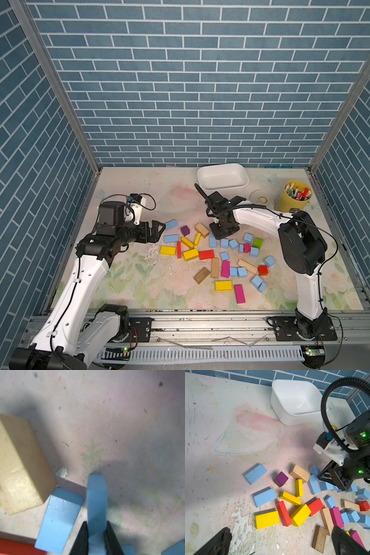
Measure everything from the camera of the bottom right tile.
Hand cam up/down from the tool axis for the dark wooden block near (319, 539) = Down
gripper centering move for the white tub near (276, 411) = 15 mm to the left, 91 mm up
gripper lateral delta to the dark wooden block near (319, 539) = 112 mm to the right
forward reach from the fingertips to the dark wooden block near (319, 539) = 116 mm
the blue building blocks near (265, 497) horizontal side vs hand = Left
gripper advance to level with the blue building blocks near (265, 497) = 157 mm
